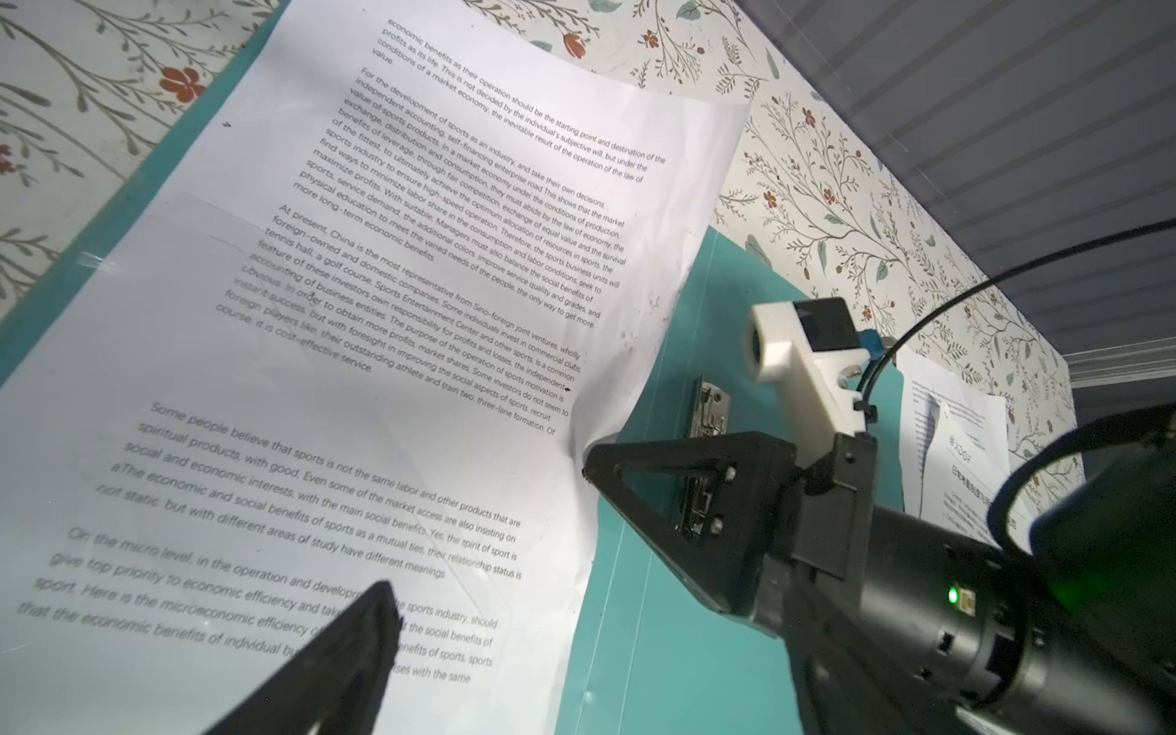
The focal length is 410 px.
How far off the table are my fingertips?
I'd estimate 99 mm.
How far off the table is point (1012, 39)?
It's 112 mm up.
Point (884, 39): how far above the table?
It's 47 mm up.
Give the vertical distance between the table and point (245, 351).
It's 0 mm up.
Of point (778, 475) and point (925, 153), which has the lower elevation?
Point (925, 153) is lower.
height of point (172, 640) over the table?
It's 0 mm up.
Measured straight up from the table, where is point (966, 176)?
It's 31 mm up.
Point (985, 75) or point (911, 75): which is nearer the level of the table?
Point (911, 75) is lower.
